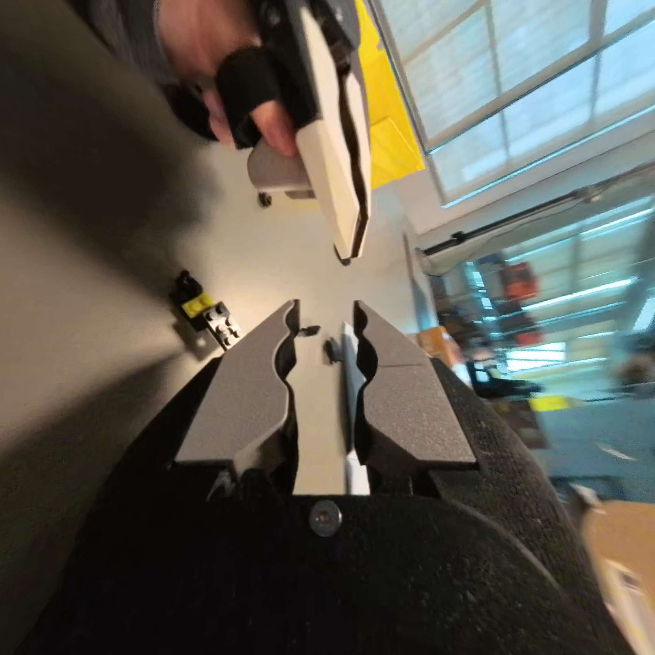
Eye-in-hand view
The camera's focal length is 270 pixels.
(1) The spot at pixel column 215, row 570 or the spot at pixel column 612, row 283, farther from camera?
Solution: Comparing the spot at pixel column 612, row 283 and the spot at pixel column 215, row 570, the more distant object is the spot at pixel column 612, row 283.
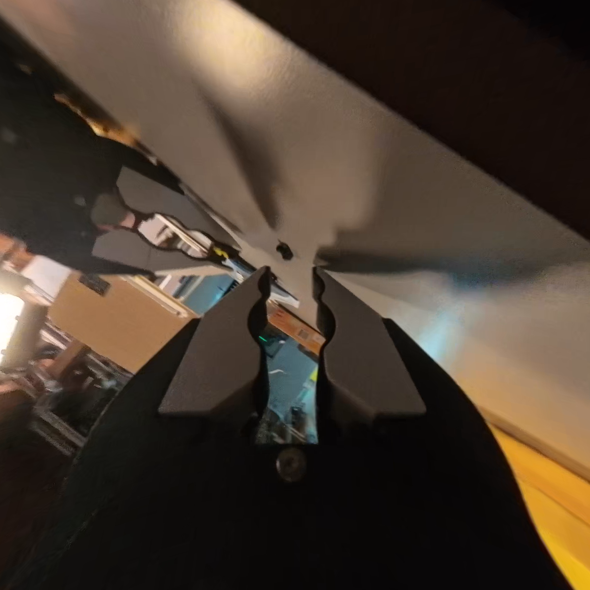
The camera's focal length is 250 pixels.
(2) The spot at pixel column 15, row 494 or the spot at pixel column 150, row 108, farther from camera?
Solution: Comparing the spot at pixel column 150, row 108 and the spot at pixel column 15, row 494, the more distant object is the spot at pixel column 15, row 494.
